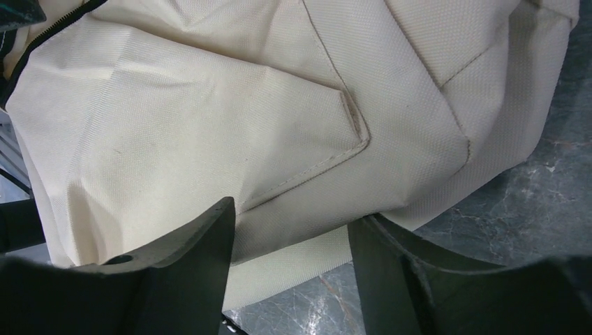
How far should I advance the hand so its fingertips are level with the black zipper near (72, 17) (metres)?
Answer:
0.103
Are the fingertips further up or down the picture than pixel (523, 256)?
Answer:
up
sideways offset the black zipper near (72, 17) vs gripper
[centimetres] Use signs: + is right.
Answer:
-13.2
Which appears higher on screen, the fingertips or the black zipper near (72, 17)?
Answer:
the black zipper near (72, 17)
